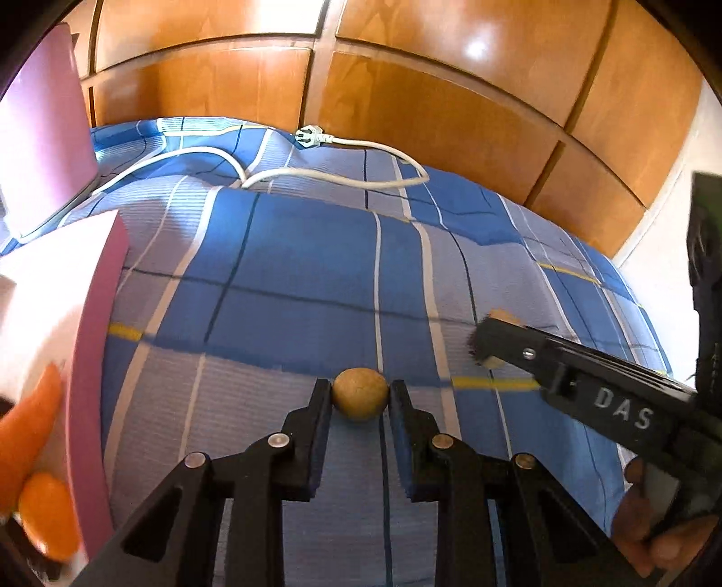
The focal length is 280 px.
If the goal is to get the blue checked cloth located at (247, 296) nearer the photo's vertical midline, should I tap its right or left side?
Left.
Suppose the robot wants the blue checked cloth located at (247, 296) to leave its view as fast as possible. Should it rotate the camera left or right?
Right.
